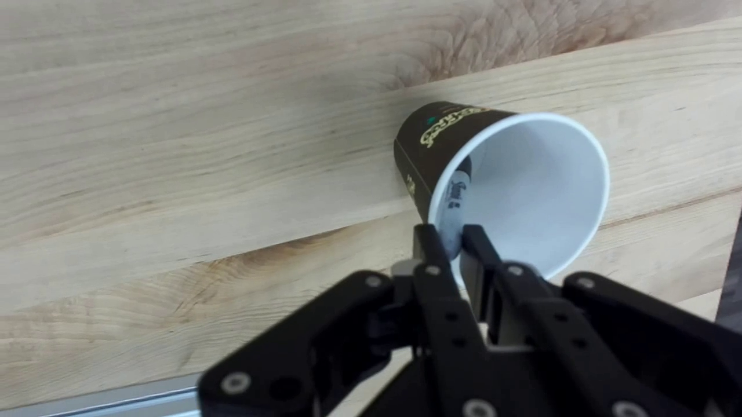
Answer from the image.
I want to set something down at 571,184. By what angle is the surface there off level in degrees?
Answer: 73
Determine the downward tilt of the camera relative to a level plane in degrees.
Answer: 63
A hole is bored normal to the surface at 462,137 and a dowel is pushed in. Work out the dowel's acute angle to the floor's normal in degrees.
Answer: 81
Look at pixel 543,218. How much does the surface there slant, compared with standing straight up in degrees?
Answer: 16
